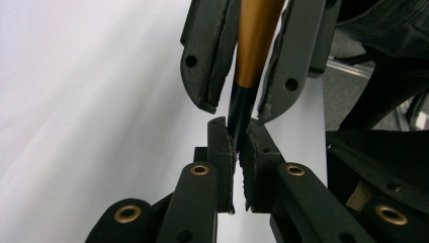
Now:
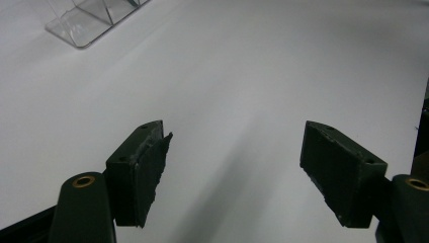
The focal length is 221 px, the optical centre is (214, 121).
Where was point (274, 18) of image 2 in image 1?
[157, 133]
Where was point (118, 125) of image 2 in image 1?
out of view
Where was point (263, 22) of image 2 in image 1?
[144, 144]
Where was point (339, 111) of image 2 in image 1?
out of view
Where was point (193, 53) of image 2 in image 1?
[50, 233]
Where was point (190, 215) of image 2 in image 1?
out of view
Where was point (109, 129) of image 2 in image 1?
out of view
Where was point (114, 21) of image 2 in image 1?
out of view
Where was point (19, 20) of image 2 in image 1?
out of view
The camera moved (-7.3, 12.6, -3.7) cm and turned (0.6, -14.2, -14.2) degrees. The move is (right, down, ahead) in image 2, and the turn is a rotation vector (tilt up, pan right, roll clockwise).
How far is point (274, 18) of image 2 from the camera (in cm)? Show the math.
In image 1: (157, 133)
Lens distortion: small
Without the rotation = (157, 133) rotated by (-0.6, 14.2, 14.2) degrees = (211, 128)
Parallax in y = 128 - 18 = 110 px
Pixels from centre = 128 - 121 = 7 px
Depth = (focal length * move down - pixels from centre * move ahead) / parallax = (221 * 12.6 - 7 * (-3.7)) / 110 = (2784.6 - (-25.9)) / 110 = 2810.5 / 110 = 25.6 cm
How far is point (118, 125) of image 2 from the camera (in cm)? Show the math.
In image 1: out of view, so can't triangulate
Depth: about 18.0 cm
